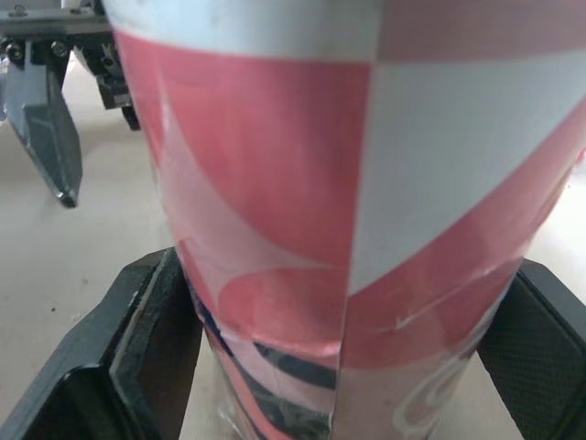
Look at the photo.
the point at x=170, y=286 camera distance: 2.7 inches
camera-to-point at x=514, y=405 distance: 2.7 inches
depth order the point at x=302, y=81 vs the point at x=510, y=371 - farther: The point at x=510, y=371
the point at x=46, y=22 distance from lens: 5.2 inches
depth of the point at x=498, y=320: 2.9 inches
